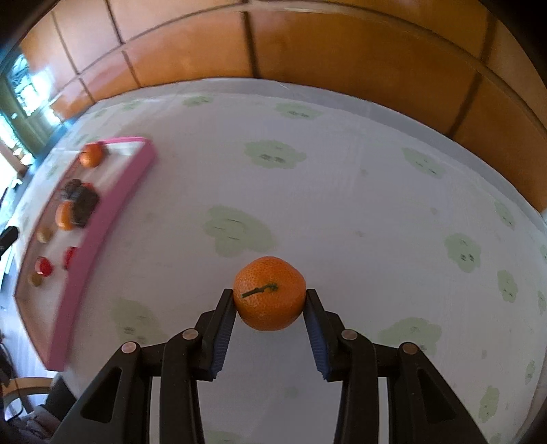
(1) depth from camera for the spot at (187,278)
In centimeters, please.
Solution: Roughly 16.1 cm
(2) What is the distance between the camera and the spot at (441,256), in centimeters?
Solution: Roughly 15.3 cm
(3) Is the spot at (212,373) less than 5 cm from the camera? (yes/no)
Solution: No
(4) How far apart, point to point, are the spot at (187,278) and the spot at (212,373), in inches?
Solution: Roughly 4.4 in
